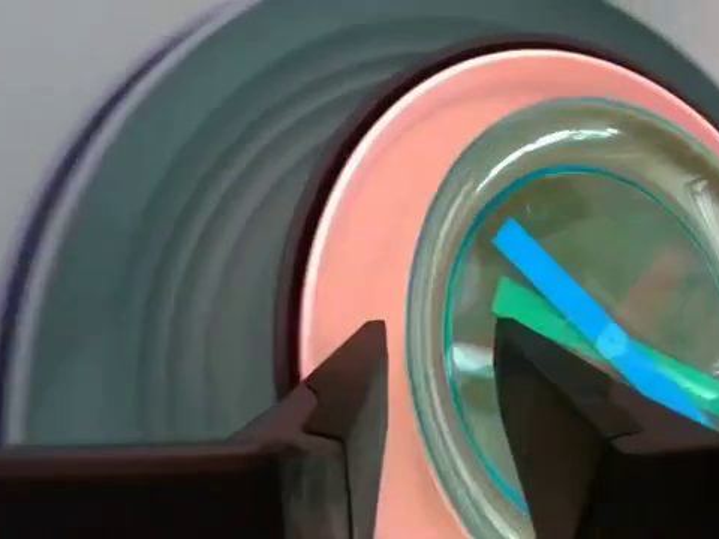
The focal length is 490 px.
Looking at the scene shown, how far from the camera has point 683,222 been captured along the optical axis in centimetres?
15.7

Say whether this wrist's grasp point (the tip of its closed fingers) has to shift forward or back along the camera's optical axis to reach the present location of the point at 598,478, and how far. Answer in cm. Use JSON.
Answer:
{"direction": "back", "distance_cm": 4.8}

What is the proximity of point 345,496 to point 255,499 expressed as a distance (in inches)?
1.25

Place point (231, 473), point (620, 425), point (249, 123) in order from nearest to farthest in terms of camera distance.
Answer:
point (231, 473) → point (620, 425) → point (249, 123)

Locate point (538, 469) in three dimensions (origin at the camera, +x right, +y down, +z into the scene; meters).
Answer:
(0.030, 0.033, 0.078)

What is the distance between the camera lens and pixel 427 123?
131 millimetres

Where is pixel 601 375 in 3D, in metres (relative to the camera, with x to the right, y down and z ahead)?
(0.039, 0.017, 0.076)

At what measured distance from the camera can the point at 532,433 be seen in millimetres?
80

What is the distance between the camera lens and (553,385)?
7.2 cm

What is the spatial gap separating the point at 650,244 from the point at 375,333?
0.11 metres

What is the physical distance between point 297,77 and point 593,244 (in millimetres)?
101

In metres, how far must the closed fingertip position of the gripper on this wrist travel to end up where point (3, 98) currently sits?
0.12

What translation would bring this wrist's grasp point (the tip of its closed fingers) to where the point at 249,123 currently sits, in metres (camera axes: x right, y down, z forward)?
(-0.045, -0.055, 0.017)

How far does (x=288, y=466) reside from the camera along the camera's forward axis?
38 millimetres

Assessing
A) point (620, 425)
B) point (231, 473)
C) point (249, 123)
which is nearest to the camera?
point (231, 473)

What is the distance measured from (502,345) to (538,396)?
0.062 ft

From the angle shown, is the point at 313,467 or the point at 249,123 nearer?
the point at 313,467

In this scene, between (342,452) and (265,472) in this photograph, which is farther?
(342,452)

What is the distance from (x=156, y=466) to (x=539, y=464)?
0.07 m

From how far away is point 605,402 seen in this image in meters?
0.07

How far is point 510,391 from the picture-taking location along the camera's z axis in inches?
3.54

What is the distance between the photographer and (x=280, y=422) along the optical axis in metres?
0.06

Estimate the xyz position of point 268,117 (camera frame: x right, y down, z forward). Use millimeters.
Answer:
(-23, -39, 127)

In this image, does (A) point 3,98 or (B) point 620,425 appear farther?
(A) point 3,98

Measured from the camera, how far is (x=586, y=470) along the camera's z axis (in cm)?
6.3

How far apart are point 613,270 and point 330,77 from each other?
0.339 ft
